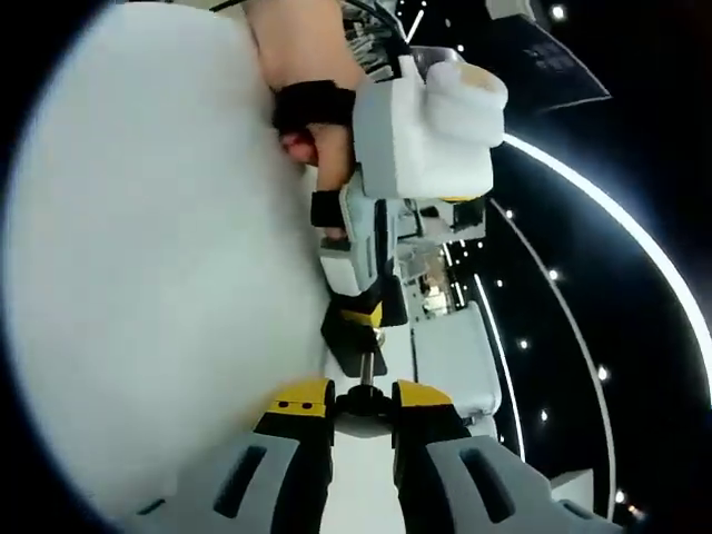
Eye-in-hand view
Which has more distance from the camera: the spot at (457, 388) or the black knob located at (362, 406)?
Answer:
the spot at (457, 388)
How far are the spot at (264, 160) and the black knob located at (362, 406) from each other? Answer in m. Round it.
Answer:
0.13 m
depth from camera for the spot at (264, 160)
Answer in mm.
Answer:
109 mm
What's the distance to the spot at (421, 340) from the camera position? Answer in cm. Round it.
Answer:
85 cm
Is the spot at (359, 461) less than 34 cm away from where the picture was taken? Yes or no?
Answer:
yes
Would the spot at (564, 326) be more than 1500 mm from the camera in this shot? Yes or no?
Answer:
yes
